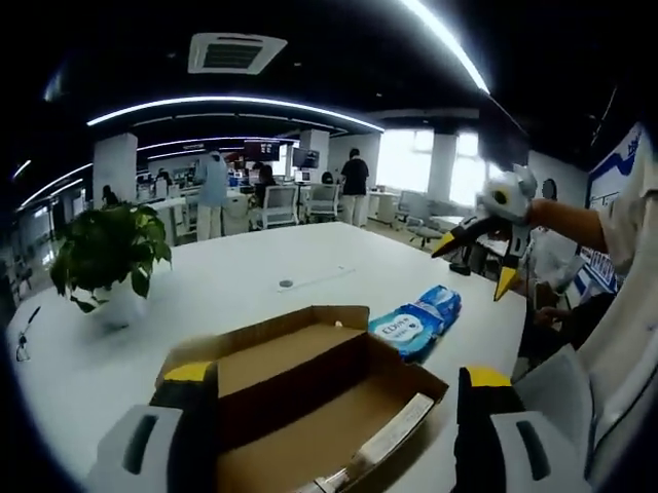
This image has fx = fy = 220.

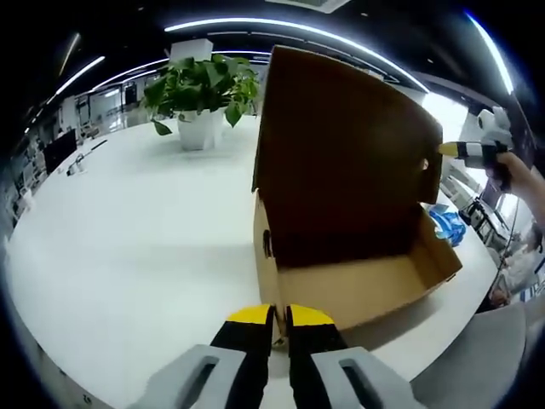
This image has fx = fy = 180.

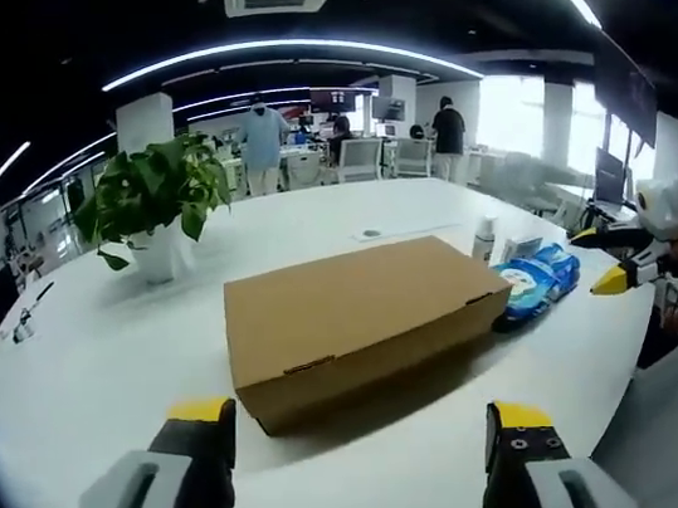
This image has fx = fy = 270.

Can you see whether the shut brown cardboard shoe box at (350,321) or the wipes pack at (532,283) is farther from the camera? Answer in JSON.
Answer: {"estimate": "wipes pack"}
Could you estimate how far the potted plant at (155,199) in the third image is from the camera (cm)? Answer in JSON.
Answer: {"estimate_cm": 38}
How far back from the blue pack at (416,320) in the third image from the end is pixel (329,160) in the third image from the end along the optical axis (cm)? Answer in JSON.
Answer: {"estimate_cm": 563}
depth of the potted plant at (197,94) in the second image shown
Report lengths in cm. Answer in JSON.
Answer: {"estimate_cm": 31}
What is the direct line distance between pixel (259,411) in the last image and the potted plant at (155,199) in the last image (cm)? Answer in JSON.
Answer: {"estimate_cm": 40}
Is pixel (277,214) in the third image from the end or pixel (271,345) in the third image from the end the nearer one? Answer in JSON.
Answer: {"estimate": "pixel (271,345) in the third image from the end"}
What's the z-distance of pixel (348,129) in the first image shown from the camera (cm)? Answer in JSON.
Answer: {"estimate_cm": 522}
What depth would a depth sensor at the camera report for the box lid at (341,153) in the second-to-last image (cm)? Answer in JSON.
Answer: {"estimate_cm": 19}
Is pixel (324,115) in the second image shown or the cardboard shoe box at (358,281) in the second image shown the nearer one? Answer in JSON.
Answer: {"estimate": "pixel (324,115) in the second image shown"}
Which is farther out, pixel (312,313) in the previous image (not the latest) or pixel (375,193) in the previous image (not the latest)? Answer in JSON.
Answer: {"estimate": "pixel (375,193) in the previous image (not the latest)"}
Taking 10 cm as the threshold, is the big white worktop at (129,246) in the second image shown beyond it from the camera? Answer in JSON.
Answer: {"estimate": true}
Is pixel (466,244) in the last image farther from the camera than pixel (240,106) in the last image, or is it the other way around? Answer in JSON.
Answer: {"estimate": "pixel (240,106) in the last image"}
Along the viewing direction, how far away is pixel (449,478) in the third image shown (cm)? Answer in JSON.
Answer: {"estimate_cm": 15}
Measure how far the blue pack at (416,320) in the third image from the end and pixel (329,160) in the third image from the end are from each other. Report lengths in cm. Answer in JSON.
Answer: {"estimate_cm": 659}
